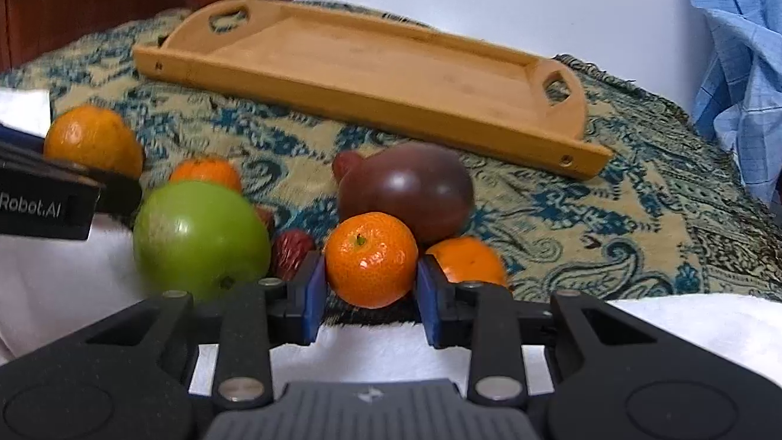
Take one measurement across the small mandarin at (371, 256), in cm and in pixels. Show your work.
Actual size ~ 3.2 cm
Edge pixels: (365, 213), (379, 308)
Size in pixels = sqrt((379 - 365)**2 + (308 - 213)**2) = 96 px
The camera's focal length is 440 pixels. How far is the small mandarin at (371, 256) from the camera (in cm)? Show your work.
Distance = focal length * actual size / size in pixels = 440 * 3.2 / 96 = 14.7 cm
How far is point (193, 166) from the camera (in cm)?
21.5
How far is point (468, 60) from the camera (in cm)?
47.7
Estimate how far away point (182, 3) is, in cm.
68.8
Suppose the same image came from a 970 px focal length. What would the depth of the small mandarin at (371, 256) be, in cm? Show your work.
Distance = focal length * actual size / size in pixels = 970 * 3.2 / 96 = 32.3 cm
